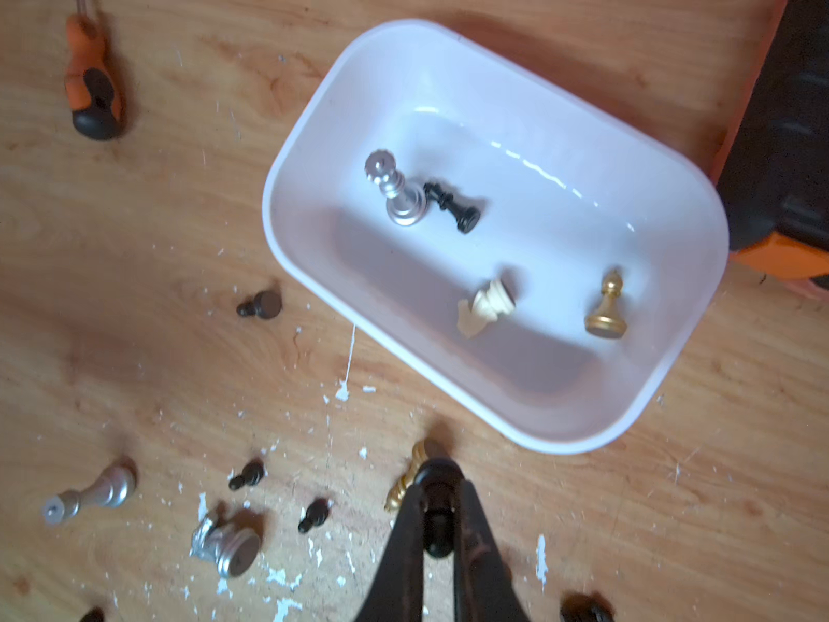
<question>If a zoomed-in crop is centered on the silver queen and I want it on the gold pawn near (606, 307) instead, which way do I slide the crop, right or left?</question>
<answer>right</answer>
<question>If I tell someone standing where the camera is to look left of the silver queen to find the gold pawn near (606, 307), is that correct advice?</question>
<answer>no</answer>
<question>Using a camera frame where z increases straight out from the lens, is the z value of the black pawn near (437, 520) smaller than that of the gold pawn near (606, 307)?</question>
<answer>yes</answer>
